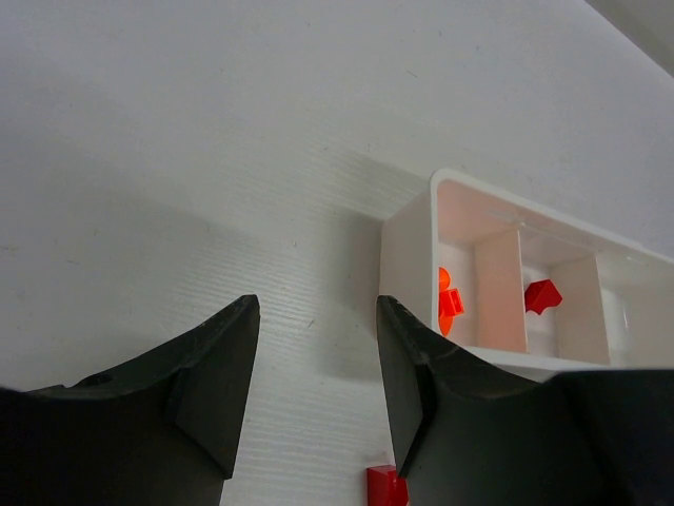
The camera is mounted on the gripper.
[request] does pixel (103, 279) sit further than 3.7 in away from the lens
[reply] yes
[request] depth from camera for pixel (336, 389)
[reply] 8.9 in
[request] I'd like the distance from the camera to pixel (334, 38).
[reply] 11.3 in
